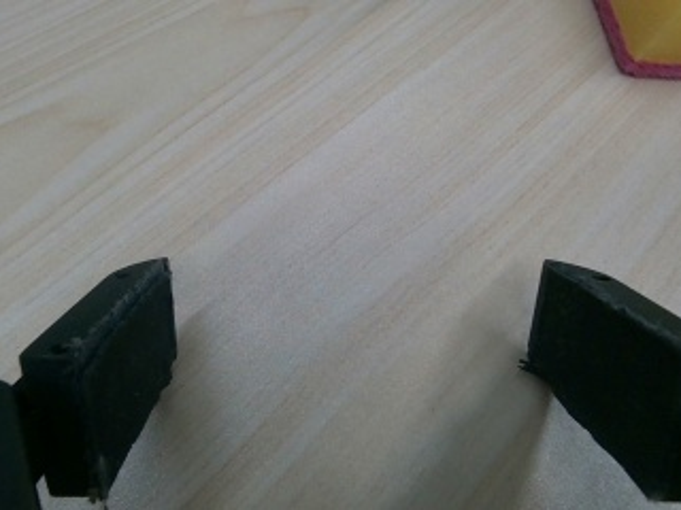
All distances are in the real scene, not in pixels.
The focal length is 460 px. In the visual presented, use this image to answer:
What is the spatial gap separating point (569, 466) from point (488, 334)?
3.1 cm

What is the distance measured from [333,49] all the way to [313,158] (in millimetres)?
47

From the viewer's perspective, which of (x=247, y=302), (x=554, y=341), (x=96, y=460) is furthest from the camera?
(x=247, y=302)

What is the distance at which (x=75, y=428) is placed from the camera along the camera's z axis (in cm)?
5.9

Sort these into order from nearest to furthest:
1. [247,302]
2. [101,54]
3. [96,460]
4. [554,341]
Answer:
[96,460], [554,341], [247,302], [101,54]

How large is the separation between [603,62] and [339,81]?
0.289ft

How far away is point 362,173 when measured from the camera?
0.430 ft

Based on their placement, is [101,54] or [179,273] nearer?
[179,273]

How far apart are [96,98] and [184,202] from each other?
0.171 ft

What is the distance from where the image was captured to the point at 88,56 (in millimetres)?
150

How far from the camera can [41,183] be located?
12.5 cm

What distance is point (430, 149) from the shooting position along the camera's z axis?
136 mm

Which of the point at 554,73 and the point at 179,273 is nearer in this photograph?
the point at 179,273

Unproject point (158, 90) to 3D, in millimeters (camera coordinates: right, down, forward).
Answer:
(-58, -53, 144)

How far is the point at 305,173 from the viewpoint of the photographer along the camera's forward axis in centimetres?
13.0

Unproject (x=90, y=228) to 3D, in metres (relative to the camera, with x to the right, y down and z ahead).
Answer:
(-0.067, -0.007, 0.119)

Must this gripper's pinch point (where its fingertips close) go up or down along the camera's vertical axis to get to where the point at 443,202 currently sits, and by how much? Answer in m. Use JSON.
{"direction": "up", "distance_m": 0.022}

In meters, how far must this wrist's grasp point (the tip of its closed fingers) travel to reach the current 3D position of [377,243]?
0.01

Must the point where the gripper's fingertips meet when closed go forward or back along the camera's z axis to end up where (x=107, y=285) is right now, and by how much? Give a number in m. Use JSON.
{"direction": "back", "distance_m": 0.038}

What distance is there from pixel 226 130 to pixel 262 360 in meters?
0.07

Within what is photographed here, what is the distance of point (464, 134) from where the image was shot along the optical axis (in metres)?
0.14

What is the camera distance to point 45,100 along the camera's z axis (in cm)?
14.0

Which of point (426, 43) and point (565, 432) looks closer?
point (565, 432)

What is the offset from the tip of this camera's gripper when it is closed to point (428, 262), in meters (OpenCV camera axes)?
(0.019, -0.006, 0.005)

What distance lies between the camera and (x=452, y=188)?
0.13m

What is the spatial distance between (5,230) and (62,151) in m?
0.03

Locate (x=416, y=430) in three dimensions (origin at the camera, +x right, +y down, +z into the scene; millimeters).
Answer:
(16, 37, 99)
